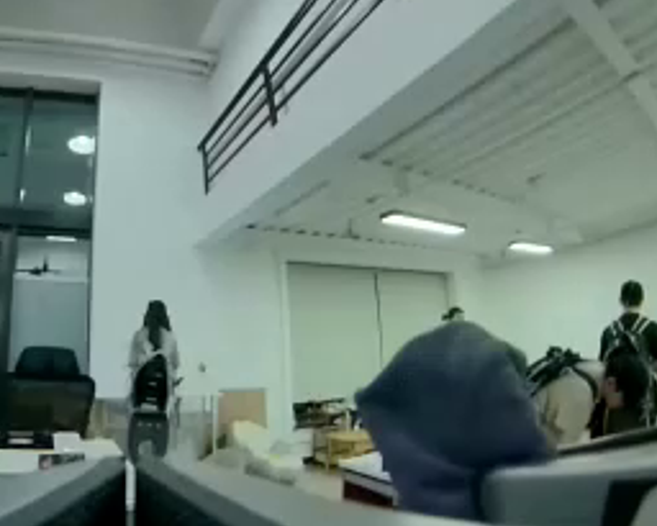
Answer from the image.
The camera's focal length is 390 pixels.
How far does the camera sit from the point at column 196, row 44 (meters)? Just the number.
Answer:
4.633
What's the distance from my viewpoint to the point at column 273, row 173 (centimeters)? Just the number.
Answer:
316.3
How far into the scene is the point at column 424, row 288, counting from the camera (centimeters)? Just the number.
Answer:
668.8
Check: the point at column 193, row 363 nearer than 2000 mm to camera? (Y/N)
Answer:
N.
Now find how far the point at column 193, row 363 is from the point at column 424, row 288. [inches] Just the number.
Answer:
159.3
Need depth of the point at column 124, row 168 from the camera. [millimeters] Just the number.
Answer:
3979
